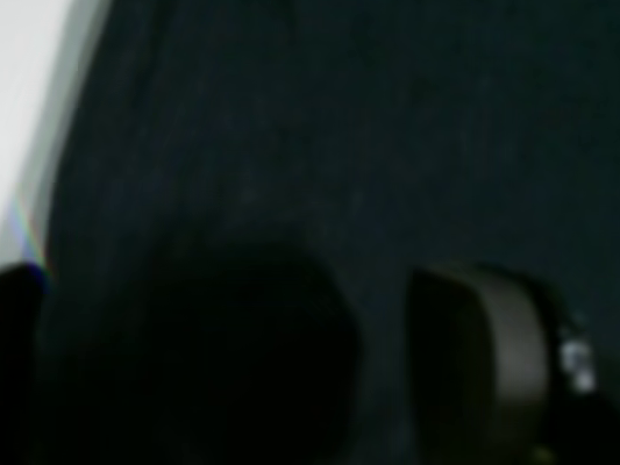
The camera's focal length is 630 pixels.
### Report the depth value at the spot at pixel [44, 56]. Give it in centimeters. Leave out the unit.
13.0

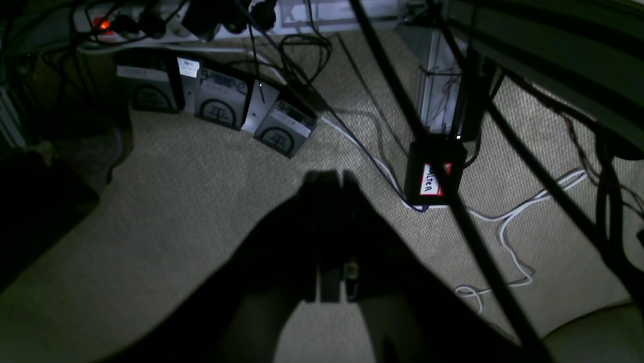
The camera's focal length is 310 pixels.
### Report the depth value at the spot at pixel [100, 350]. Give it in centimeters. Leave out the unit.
105.3

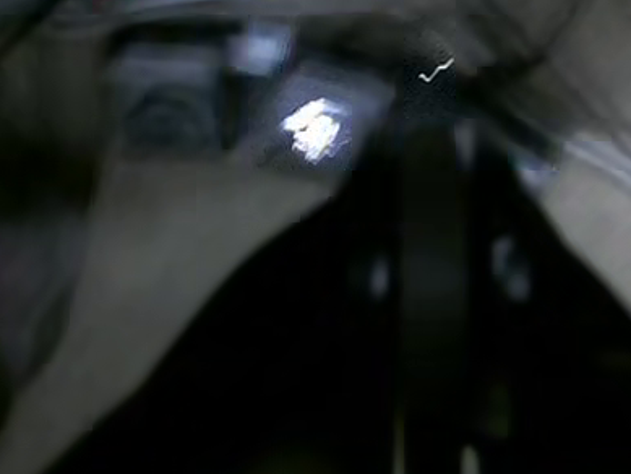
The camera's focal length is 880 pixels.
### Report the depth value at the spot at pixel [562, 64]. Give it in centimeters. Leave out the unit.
62.4

